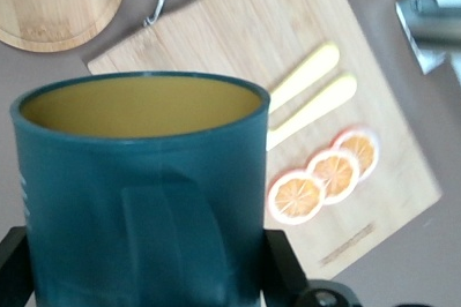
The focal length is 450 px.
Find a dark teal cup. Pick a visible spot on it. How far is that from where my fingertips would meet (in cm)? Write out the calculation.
Where the fingertips would meet: pixel (147, 260), depth ≈ 16.4 cm
Dark teal cup: pixel (142, 164), depth ≈ 10.5 cm
Ahead = object depth - fingertip depth = 10.5 - 16.4 = -5.9 cm
Right of the fingertips ≈ 0.3 cm
Down from the fingertips ≈ -4.5 cm
Distance = √(ahead² + right² + down²) = √((-5.9)² + 0.3² + (-4.5)²) = 7.4 cm
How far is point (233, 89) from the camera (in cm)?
15.9
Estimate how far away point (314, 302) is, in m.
0.107
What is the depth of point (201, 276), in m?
0.115
